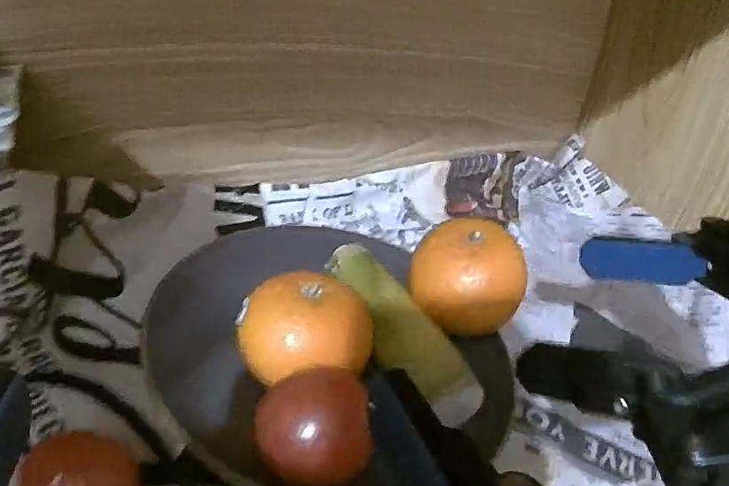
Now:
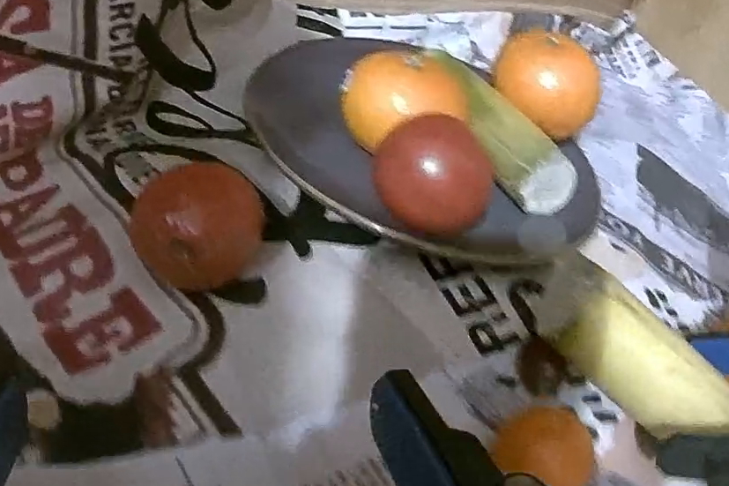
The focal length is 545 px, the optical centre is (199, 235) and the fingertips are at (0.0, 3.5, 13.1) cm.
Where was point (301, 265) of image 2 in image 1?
out of view
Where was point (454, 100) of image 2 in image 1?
[347, 336]
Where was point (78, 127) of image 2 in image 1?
out of view
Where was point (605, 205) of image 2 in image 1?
[525, 399]
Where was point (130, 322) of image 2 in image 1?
out of view
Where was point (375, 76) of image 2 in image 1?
[269, 312]
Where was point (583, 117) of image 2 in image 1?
[507, 314]
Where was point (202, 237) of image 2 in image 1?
out of view
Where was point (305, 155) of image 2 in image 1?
[193, 399]
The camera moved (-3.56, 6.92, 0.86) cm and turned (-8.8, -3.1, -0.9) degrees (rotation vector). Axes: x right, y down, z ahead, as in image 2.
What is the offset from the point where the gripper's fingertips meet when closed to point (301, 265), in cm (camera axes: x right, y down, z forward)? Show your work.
Match in image 1: out of view, so can't triangulate
Depth ≈ 20.7 cm
Right of the camera = (x − centre x) × depth / focal length = (301 − 199) × 20.7 / 545 = 3.9 cm
Down from the camera = (y − centre y) × depth / focal length = (265 − 235) × 20.7 / 545 = 1.1 cm
From the fingertips = (right, down, depth) − fingertips = (3.9, 1.1, 20.7) − (0.0, 3.5, 13.1) = (3.9, -2.4, 7.6) cm
Would the fingertips close on that exact spot? no
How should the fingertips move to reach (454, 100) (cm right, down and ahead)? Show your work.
Match in image 1: (347, 336)
Lens distortion: too large to triangulate
Depth ≈ 22.1 cm
Right of the camera ≈ 11.5 cm
Down from the camera ≈ -6.1 cm
From the fingertips = (right, down, depth) − fingertips = (11.5, -6.1, 22.1) − (0.0, 3.5, 13.1) = (11.5, -9.6, 9.0) cm
Would the fingertips close on that exact spot? no
